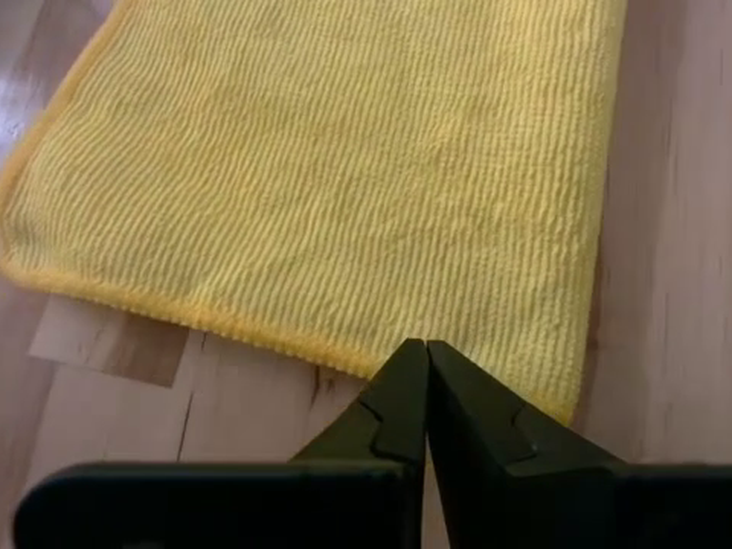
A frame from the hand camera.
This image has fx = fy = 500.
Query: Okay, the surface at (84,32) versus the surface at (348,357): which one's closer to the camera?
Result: The surface at (348,357)
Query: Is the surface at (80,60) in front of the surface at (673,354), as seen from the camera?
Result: No
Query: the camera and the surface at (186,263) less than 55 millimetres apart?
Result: No
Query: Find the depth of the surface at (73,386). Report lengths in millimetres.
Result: Roughly 134 millimetres
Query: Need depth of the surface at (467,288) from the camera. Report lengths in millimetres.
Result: Roughly 118 millimetres
